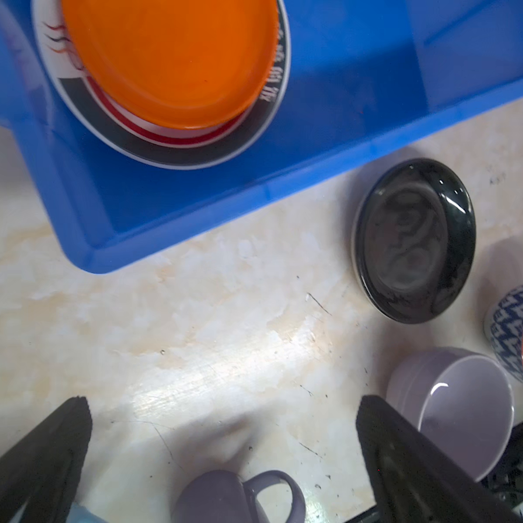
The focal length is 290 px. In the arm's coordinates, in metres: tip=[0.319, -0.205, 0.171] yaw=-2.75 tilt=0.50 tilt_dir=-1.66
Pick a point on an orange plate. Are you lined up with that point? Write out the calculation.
Orange plate: at (180, 59)
Where the gripper would land: (171, 309)
Gap right in the image ≈ 0.005 m
Gap up in the image ≈ 0.181 m
Image right, in the arm's axes = (cos(yaw), sin(yaw)) = (cos(-2.75), sin(-2.75)) = (-0.924, -0.382)
Image up, in the arm's axes = (-sin(yaw), cos(yaw)) = (0.382, -0.924)
Move = gap right × image right + gap up × image up = 0.005 × (-0.924, -0.382) + 0.181 × (0.382, -0.924) = (0.065, -0.169) m
Target = tip + move = (0.319, -0.205) + (0.065, -0.169) = (0.384, -0.374) m
Distance to move = √(0.065² + (-0.169)²) = 0.181 m
Lined up (within 0.02 m)? 0.181 ≥ 0.02, so no
